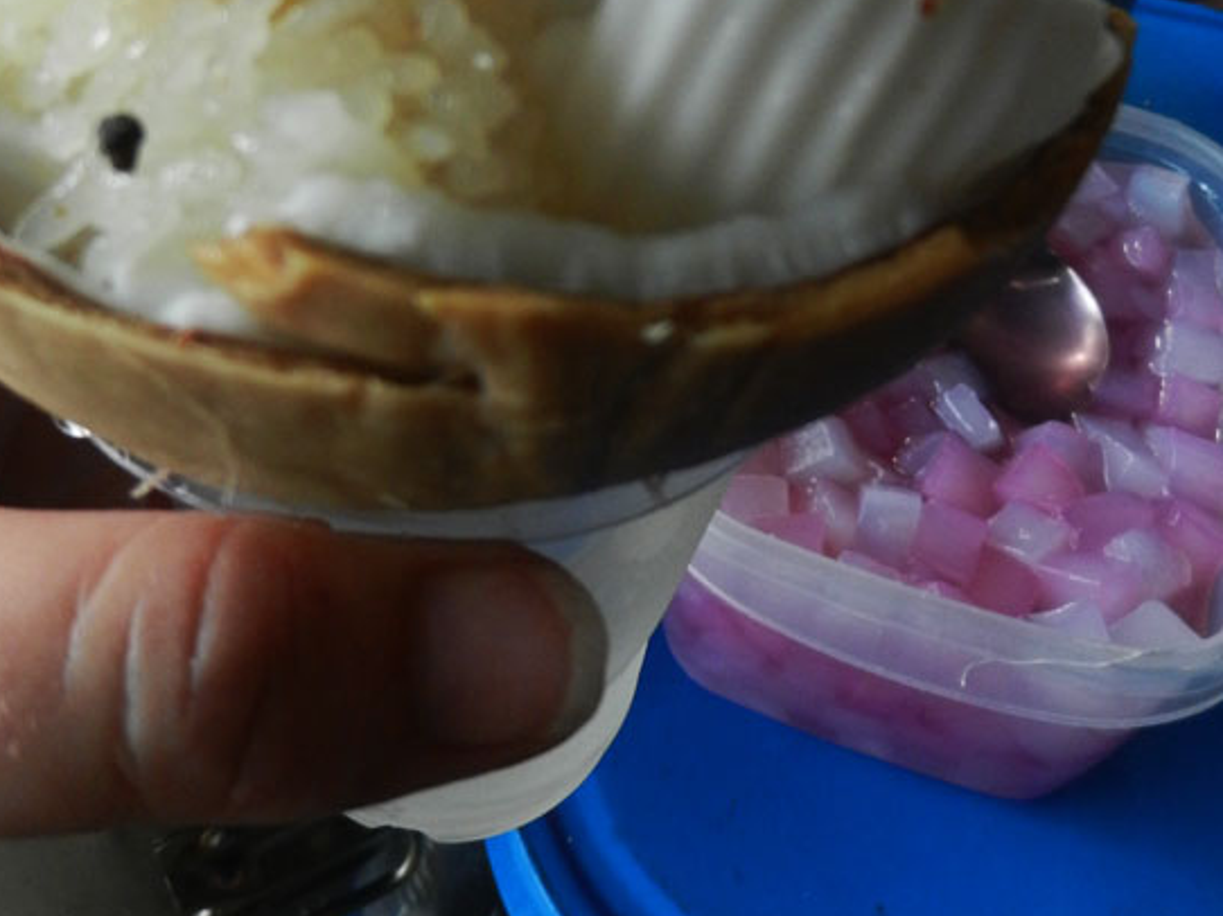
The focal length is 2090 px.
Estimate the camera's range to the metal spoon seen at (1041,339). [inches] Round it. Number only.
16

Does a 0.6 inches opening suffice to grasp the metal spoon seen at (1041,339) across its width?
Nope

